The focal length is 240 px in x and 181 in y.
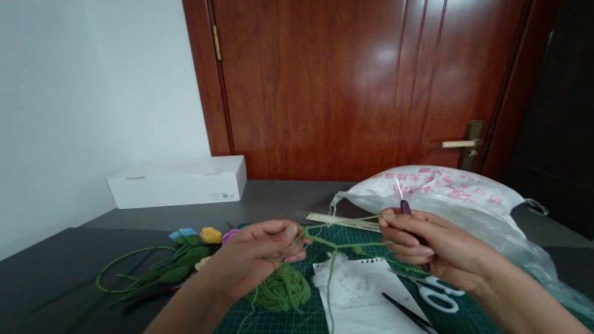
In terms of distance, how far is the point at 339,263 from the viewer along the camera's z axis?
1.333ft

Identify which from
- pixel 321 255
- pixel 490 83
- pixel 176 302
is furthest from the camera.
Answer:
pixel 490 83

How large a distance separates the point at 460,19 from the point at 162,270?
1.109 m

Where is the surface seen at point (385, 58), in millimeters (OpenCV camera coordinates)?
(281, -459, 725)

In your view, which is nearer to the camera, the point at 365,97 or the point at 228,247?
the point at 228,247

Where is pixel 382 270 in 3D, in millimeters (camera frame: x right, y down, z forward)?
(155, 246, 427)

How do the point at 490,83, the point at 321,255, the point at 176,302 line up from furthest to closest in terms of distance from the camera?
the point at 490,83
the point at 321,255
the point at 176,302

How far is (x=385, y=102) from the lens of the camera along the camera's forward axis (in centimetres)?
78.0

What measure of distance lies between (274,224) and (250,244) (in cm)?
4.0

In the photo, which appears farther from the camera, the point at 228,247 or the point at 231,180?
the point at 231,180

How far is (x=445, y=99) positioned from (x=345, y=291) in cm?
78.9

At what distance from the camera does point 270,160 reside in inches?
36.99

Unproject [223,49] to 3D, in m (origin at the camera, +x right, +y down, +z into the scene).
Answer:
(-0.241, -0.511, 0.774)

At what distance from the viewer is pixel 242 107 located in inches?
33.85

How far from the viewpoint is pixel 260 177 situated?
983mm

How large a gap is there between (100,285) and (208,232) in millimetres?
189

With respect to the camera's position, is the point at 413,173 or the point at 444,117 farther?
the point at 444,117

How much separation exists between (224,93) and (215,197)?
0.478 m

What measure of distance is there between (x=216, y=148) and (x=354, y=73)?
615 mm

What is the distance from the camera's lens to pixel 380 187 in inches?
20.53

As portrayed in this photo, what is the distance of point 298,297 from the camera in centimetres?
33.4

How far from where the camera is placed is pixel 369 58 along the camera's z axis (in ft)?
2.395

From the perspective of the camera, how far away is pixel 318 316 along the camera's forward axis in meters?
0.350
